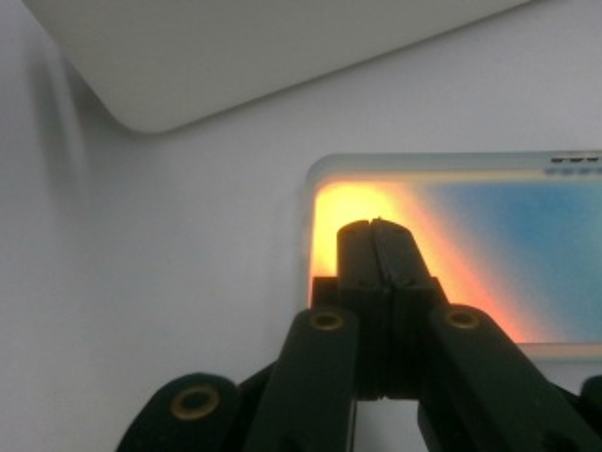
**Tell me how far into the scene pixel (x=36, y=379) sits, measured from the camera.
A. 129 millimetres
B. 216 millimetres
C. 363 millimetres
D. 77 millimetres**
A

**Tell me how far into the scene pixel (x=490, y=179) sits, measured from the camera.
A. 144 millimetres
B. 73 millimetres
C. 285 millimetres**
A

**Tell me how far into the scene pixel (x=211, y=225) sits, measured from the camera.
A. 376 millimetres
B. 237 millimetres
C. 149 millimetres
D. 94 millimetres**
C

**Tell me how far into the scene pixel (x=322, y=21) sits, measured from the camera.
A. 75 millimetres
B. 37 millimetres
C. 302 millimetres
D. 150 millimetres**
D

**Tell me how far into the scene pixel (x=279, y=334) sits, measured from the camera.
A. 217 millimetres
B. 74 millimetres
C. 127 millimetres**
C

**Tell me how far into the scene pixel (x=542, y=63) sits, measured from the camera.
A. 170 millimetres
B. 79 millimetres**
A

